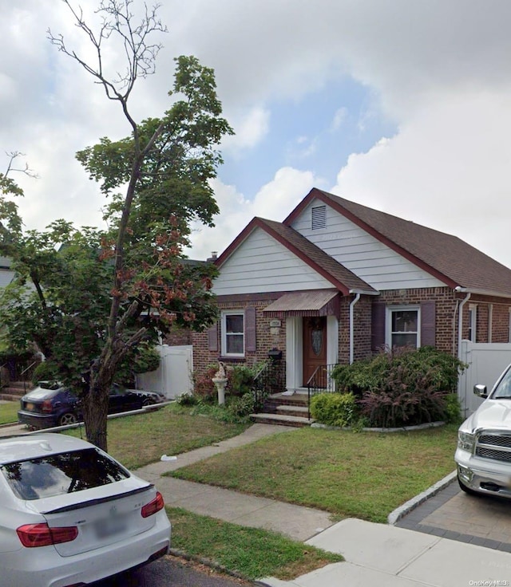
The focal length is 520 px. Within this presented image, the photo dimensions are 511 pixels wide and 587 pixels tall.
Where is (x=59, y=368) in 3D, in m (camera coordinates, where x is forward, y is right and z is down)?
(7.31, -2.77, 1.07)

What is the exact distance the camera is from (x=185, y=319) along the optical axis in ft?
24.7

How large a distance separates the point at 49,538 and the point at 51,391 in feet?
33.0

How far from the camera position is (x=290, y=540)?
218 inches

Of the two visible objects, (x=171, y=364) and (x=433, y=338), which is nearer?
(x=433, y=338)

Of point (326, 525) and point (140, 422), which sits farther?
point (140, 422)

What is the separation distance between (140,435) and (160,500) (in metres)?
6.82

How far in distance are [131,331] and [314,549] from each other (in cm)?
392

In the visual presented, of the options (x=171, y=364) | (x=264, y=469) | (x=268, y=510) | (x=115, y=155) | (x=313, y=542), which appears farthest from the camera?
(x=171, y=364)

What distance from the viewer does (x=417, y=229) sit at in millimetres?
18016

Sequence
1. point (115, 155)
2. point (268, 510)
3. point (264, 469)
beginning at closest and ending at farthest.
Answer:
point (268, 510) → point (264, 469) → point (115, 155)

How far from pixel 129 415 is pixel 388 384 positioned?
24.1 feet

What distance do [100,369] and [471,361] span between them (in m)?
8.98

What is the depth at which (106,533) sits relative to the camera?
4.25 m

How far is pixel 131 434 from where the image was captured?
11594 mm

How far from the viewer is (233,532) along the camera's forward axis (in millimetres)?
5785

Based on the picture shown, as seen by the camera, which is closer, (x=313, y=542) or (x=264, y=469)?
(x=313, y=542)

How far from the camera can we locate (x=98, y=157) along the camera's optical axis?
36.8ft

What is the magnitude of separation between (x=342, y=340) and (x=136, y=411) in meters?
6.17

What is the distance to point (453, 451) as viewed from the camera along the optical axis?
8922mm

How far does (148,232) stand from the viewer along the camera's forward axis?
9227mm

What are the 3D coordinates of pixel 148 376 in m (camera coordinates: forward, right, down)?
(18.00, -3.71, 2.91)

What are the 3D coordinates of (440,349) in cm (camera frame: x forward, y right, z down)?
(1255, 449, 137)
